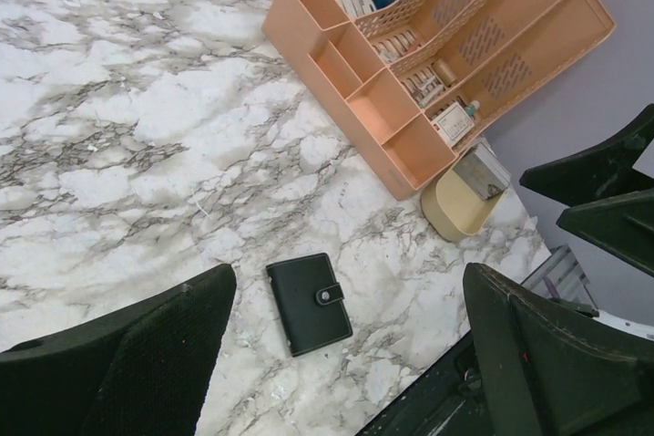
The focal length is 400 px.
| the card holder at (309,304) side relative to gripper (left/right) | Left |
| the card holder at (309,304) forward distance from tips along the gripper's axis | 13.5 cm |
